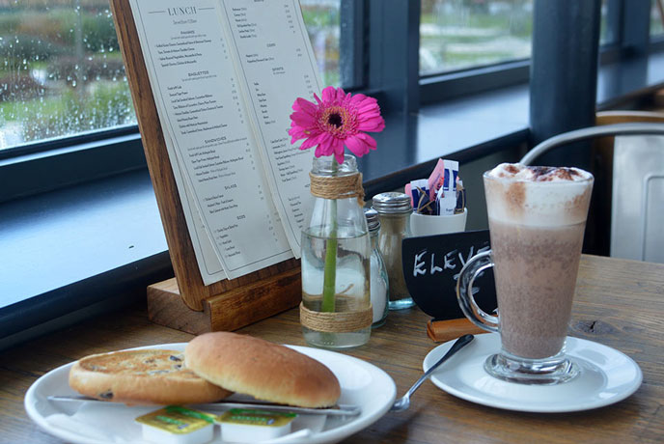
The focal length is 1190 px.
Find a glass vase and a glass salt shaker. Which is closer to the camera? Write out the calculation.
Glass vase: pixel (335, 260), depth: about 92.4 cm
Glass salt shaker: pixel (392, 242), depth: about 102.7 cm
Comparison: 92.4 < 102.7
Answer: glass vase
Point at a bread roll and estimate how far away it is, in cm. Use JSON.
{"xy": [143, 378], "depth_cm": 76.1}
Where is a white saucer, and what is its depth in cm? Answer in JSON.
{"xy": [548, 399], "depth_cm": 81.4}
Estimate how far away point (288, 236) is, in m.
1.03
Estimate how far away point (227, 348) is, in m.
0.78
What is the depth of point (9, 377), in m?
0.88
